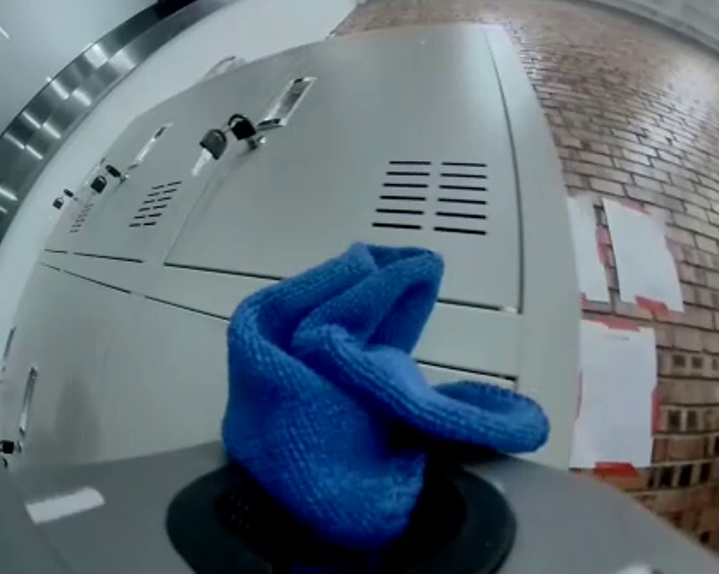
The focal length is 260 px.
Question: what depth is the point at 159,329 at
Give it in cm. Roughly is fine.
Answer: roughly 16 centimeters

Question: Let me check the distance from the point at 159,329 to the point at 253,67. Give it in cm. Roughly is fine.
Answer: roughly 48 centimeters

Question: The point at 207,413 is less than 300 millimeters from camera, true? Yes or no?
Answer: yes

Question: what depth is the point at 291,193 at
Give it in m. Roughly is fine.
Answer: roughly 0.18 meters

